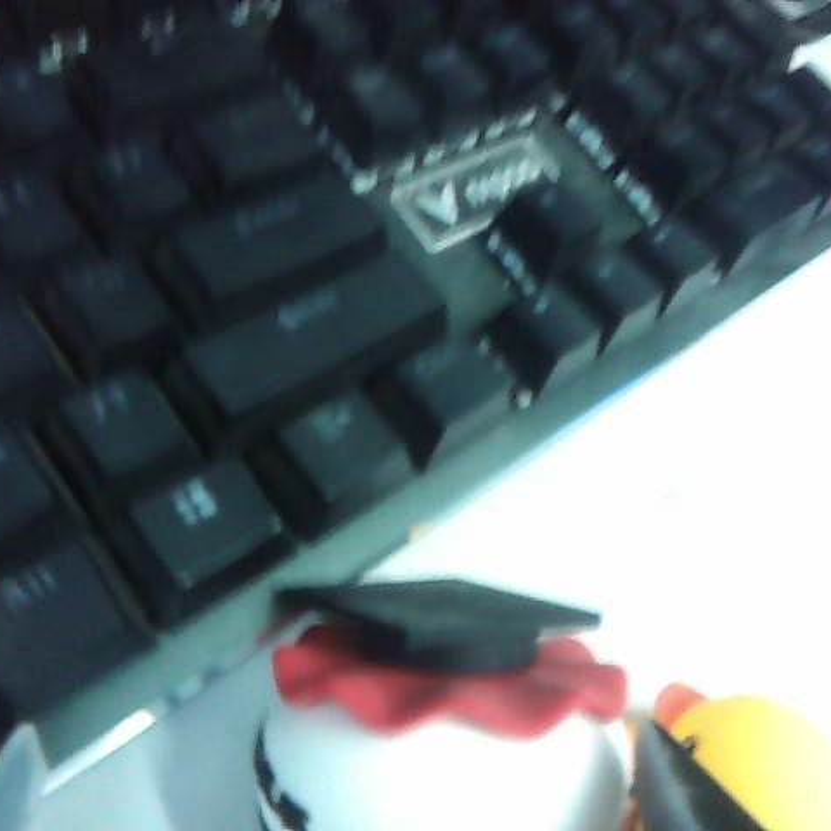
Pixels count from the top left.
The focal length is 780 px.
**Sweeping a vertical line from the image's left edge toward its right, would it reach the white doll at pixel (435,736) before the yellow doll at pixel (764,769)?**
Yes

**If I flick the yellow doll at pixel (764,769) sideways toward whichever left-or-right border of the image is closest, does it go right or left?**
Right

